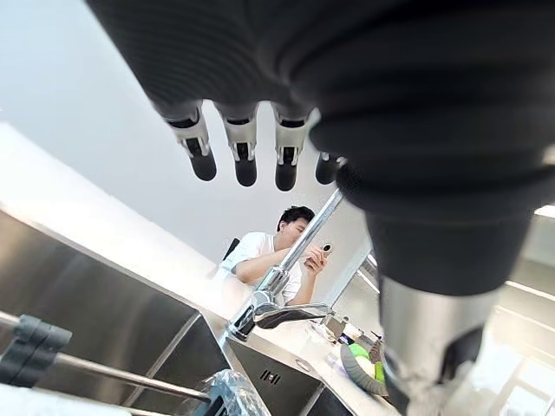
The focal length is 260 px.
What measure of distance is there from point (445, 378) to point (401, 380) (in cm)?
1.3

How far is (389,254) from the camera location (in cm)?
7.0

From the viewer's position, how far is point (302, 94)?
0.223 feet

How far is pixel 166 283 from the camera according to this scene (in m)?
0.530

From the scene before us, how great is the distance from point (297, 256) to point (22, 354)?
0.459 m

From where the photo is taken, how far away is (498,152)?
0.172ft

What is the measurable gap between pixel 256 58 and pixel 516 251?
0.264ft

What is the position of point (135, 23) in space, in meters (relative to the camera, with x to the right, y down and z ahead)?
(-0.038, -0.048, 0.065)

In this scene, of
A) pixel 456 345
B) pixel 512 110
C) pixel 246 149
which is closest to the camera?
pixel 512 110

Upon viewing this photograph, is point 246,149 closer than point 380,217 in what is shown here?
No

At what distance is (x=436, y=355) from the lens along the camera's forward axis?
73mm

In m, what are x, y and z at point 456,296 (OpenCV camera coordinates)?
(0.042, 0.020, 0.065)

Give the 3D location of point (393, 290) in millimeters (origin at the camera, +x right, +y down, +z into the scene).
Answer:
(29, 21, 72)

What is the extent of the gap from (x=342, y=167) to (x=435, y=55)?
0.030 meters

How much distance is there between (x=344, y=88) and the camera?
5.8 cm

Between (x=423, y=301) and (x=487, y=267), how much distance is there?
1.7 cm

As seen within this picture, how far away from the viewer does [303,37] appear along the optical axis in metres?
0.057

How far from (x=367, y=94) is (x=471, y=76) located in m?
0.019

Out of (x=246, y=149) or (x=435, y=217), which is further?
(x=246, y=149)

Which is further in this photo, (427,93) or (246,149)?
(246,149)

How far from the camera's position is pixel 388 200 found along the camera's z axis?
6.1 cm

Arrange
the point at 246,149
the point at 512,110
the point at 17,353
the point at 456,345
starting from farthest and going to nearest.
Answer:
1. the point at 246,149
2. the point at 17,353
3. the point at 456,345
4. the point at 512,110

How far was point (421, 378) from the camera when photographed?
0.077 meters
